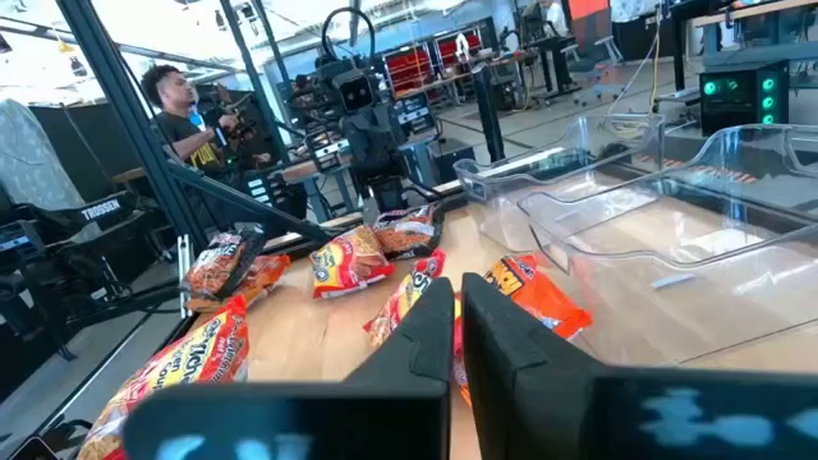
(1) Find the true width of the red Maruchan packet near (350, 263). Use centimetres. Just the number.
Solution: 10.0
